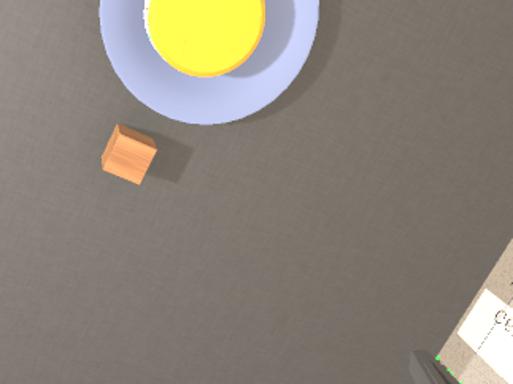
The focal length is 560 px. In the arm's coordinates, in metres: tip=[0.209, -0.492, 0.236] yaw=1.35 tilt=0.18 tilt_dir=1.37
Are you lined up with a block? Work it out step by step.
Block: pixel (129, 154)
Spot straight below the gripper: (115, 89)
Offset right in the image ≈ 0.006 m
Offset up in the image ≈ -0.044 m
Image right, in the arm's axes = (cos(yaw), sin(yaw)) = (cos(1.35), sin(1.35)) = (0.219, 0.976)
Image up, in the arm's axes = (-sin(yaw), cos(yaw)) = (-0.976, 0.219)
Move = offset right × image right + offset up × image up = 0.006 × (0.219, 0.976) + (-0.044) × (-0.976, 0.219) = (0.044, -0.004) m
New position = tip + move = (0.209, -0.492) + (0.044, -0.004) = (0.253, -0.496) m
Length of the move = √(0.044² + (-0.004)²) = 0.044 m
Lined up (within 0.02 m)? 0.044 ≥ 0.02, so no
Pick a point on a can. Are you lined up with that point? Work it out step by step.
Can: pixel (205, 15)
Spot straight below the gripper: (115, 89)
Offset right in the image ≈ 0.064 m
Offset up in the image ≈ 0.057 m
Image right, in the arm's axes = (cos(yaw), sin(yaw)) = (cos(1.35), sin(1.35)) = (0.219, 0.976)
Image up, in the arm's axes = (-sin(yaw), cos(yaw)) = (-0.976, 0.219)
Move = offset right × image right + offset up × image up = 0.064 × (0.219, 0.976) + 0.057 × (-0.976, 0.219) = (-0.042, 0.075) m
New position = tip + move = (0.209, -0.492) + (-0.042, 0.075) = (0.167, -0.417) m
Length of the move = √((-0.042)² + 0.075²) = 0.086 m
Lined up (within 0.02 m)? 0.086 ≥ 0.02, so no
